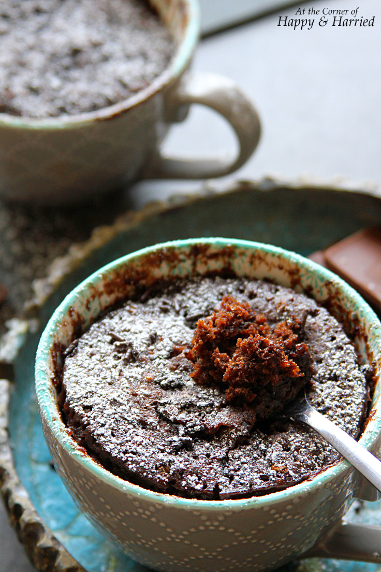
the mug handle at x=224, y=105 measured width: 0.04 m
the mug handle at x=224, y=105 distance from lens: 0.37 m
